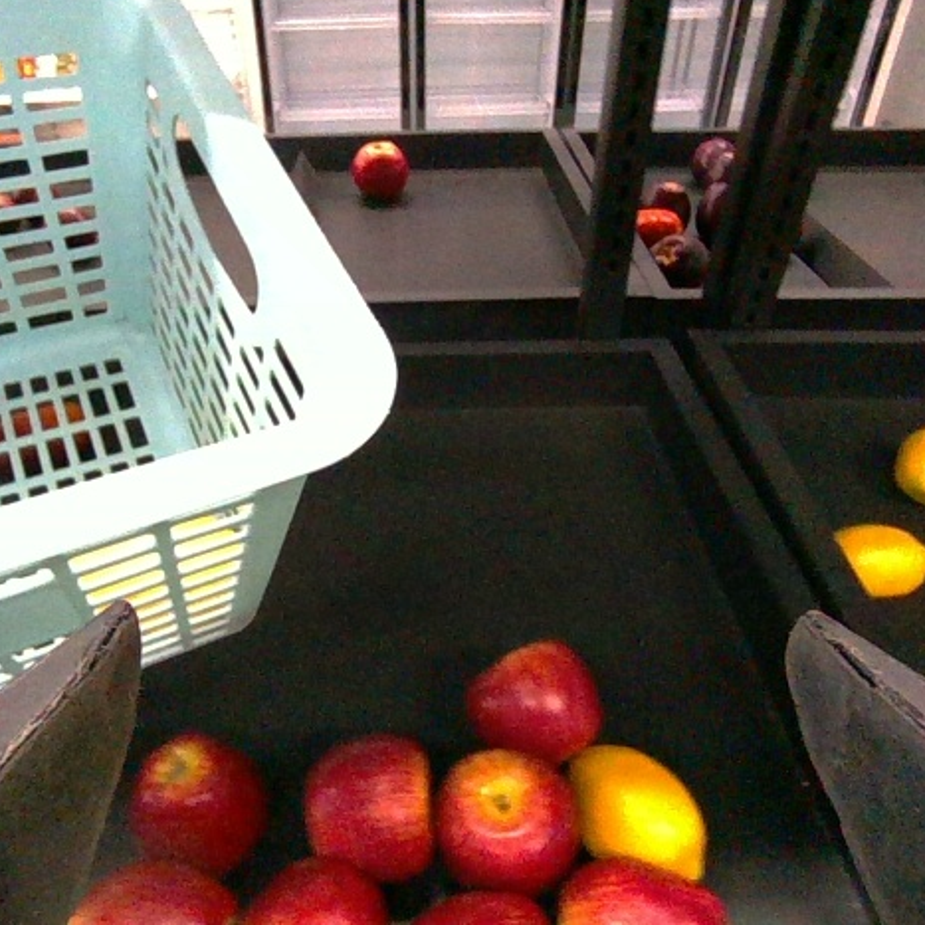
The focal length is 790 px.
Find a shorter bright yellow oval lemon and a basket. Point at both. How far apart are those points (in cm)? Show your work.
Shorter bright yellow oval lemon: at (888, 557), depth ~ 59.9 cm
Basket: at (12, 339), depth ~ 43.4 cm
Difference in the image plane ~ 60.5 cm
Depth difference = 59.9 - 43.4 = 16.5 cm
Straight-line distance = sqrt(difference in the image plane**2 + depth difference**2) = sqrt(60.5**2 + 16.5**2) = 62.7 cm
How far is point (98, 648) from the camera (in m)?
0.09
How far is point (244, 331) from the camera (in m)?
0.28
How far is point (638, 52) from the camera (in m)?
0.68
